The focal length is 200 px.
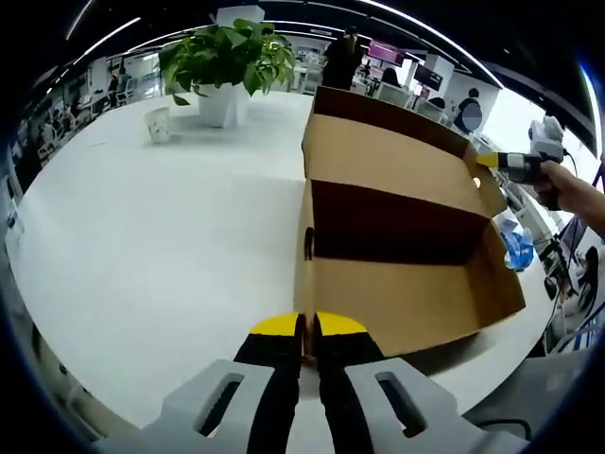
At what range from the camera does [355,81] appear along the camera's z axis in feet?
7.912

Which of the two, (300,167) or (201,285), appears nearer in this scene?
(201,285)

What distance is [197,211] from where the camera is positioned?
25.3cm

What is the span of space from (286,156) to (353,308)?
315 millimetres

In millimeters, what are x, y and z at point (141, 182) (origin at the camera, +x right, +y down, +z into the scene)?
(-320, -82, 271)

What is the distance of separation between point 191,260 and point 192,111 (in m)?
0.639

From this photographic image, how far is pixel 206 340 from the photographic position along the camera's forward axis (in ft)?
0.494

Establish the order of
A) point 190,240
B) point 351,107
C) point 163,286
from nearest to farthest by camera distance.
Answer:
point 163,286 < point 190,240 < point 351,107

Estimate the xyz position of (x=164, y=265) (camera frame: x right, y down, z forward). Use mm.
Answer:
(-174, 48, 189)

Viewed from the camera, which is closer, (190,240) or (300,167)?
(190,240)

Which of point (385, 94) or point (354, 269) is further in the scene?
point (385, 94)

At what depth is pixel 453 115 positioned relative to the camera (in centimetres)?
241.9

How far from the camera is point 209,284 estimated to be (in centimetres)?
19.0

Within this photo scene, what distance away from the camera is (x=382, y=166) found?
0.214m

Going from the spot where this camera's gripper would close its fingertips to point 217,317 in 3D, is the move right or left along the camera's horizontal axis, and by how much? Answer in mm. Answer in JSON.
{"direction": "left", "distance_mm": 90}

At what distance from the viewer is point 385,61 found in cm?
223.4

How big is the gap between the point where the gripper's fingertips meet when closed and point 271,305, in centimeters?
8.2

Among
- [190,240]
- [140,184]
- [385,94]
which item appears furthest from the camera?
[385,94]

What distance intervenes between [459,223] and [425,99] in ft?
10.465

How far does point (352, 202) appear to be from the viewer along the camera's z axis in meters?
0.200

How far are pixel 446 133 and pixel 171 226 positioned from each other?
449 mm

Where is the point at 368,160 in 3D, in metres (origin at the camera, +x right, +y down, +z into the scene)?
(0.067, -0.075, 0.216)

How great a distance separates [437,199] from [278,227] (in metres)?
0.210

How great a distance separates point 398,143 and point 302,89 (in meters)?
3.076

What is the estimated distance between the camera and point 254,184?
12.25 inches

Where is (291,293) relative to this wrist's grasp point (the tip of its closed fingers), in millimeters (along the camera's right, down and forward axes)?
(-17, 22, 79)

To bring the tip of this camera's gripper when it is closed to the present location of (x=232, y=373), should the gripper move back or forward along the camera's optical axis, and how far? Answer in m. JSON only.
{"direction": "back", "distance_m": 0.071}
